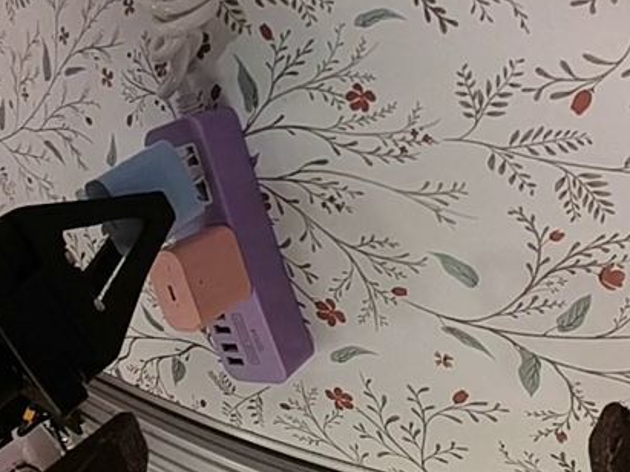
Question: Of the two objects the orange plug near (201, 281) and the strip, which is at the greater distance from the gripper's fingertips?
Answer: The strip.

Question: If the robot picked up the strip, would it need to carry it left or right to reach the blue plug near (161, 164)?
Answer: Left.

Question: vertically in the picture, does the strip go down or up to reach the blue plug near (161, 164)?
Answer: Up.

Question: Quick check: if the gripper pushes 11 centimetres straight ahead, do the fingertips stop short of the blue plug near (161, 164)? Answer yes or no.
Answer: Yes.

